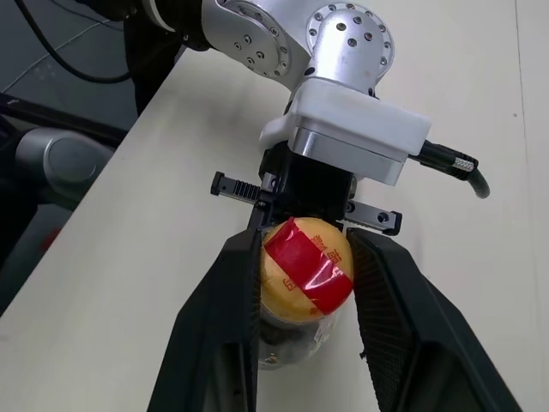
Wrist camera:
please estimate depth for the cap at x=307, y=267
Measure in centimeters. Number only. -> 8.4
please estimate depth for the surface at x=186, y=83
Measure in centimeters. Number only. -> 33.4
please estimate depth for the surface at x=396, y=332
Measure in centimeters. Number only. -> 6.5
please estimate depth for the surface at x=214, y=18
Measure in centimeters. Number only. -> 21.7
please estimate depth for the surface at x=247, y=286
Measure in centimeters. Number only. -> 6.9
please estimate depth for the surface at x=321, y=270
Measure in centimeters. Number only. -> 8.4
